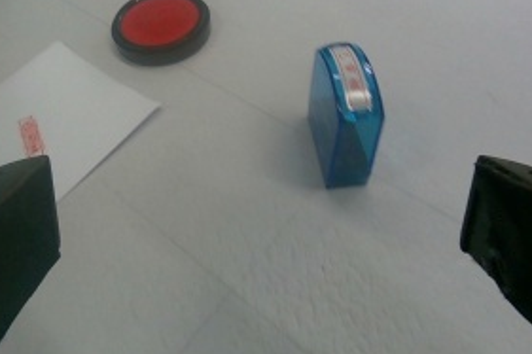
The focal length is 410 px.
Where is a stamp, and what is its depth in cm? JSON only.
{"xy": [345, 116], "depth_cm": 16.9}
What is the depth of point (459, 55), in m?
0.25
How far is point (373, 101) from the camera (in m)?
0.17
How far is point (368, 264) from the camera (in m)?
0.19
